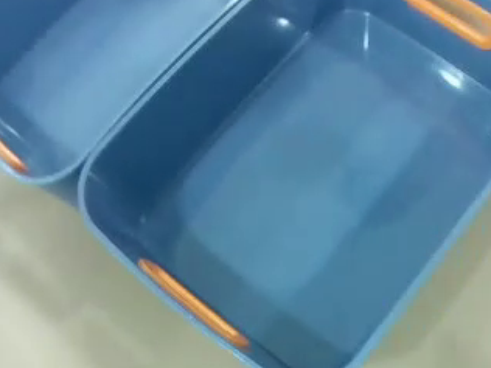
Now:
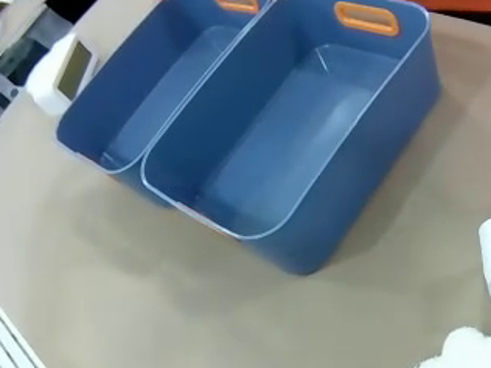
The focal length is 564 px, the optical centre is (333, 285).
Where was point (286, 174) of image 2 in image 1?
[291, 211]
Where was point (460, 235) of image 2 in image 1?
out of view
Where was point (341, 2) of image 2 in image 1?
out of view
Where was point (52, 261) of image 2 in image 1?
out of view
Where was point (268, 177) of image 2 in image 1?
[261, 208]
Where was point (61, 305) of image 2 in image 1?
out of view
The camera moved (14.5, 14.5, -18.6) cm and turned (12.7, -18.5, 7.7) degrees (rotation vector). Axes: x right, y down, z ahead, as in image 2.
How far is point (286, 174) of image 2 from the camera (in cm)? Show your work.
Same point in image 1: (291, 211)
Lens distortion: small
With the camera's turn undone = (291, 211) rotated by (-12.7, 18.5, -7.7) degrees = (475, 331)
Parallax in x = 475 - 286 = 189 px
Pixels from centre = 475 - 333 = 142 px
Depth = (focal length * move right - pixels from centre * move ahead) / parallax = (564 * 14.5 - 142 * (-18.6)) / 189 = (8178 - (-2641.2)) / 189 = 10819.2 / 189 = 57.2 cm
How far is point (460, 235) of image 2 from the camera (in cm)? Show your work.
Same point in image 1: out of view, so can't triangulate
Depth: about 48.5 cm
